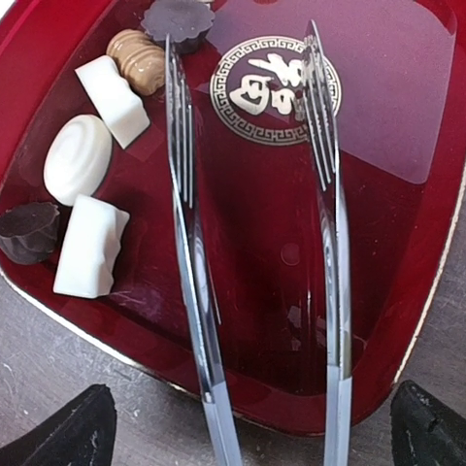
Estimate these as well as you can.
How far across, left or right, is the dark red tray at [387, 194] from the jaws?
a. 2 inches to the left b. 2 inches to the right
b.
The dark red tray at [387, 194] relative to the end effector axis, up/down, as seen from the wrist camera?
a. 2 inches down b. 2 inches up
b.
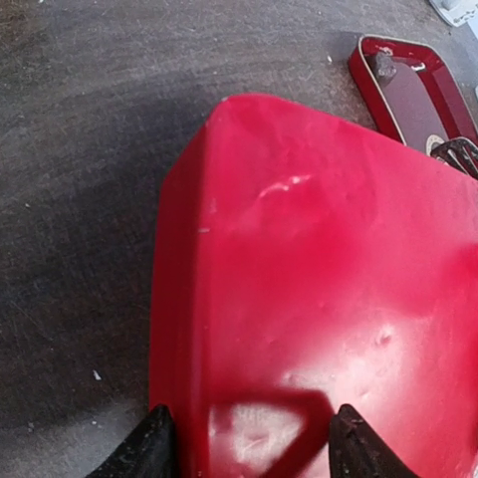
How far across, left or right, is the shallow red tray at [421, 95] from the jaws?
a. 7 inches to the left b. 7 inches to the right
b.
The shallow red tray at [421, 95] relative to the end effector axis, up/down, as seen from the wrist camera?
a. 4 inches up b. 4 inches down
a.
